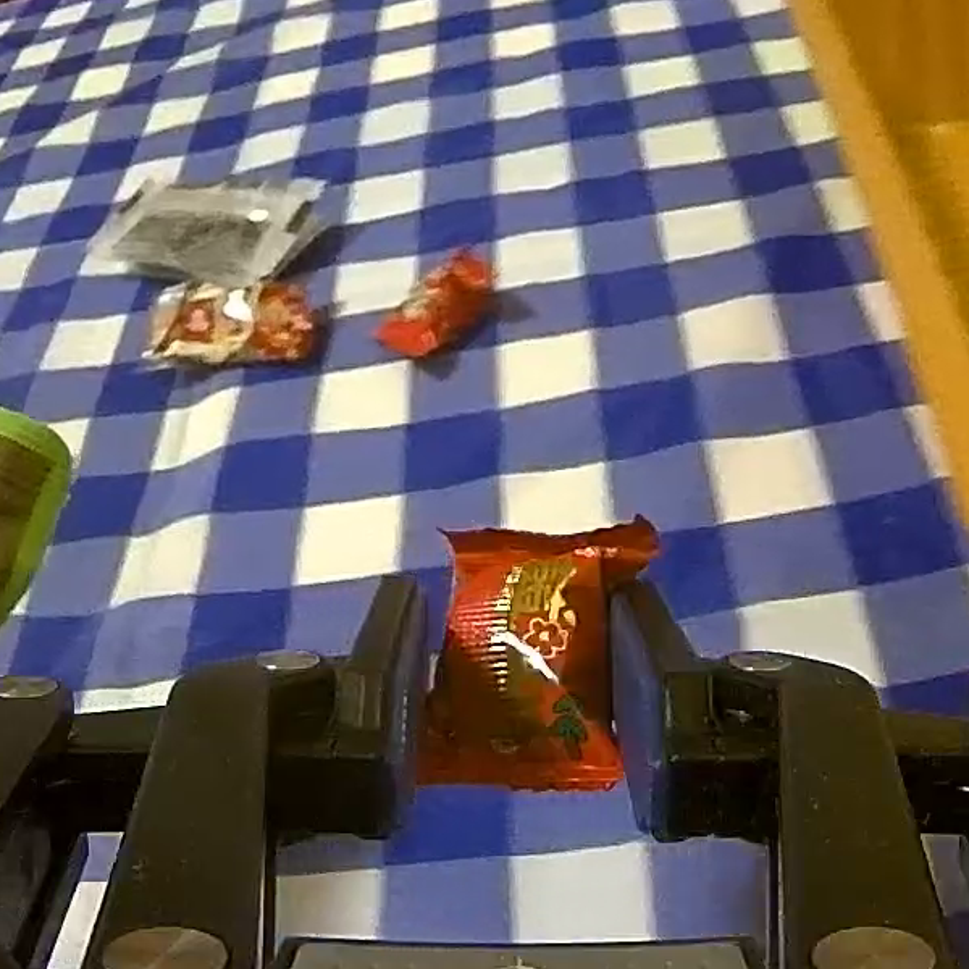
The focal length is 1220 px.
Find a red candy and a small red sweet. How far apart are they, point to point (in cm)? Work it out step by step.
Red candy: at (524, 656), depth ≈ 13.5 cm
Small red sweet: at (435, 306), depth ≈ 36.2 cm
Difference across the image ≈ 4.9 cm
Depth difference = 36.2 − 13.5 = 22.7 cm
Straight-line distance = √(difference across the image² + depth difference²) = √(4.9² + 22.7²) = 23.2 cm
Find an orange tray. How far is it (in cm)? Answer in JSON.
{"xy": [892, 44], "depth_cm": 39.9}
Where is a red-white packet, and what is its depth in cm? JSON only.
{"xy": [231, 318], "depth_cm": 38.0}
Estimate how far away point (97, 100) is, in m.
0.571
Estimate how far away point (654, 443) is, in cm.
31.8
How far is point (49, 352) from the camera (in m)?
0.411
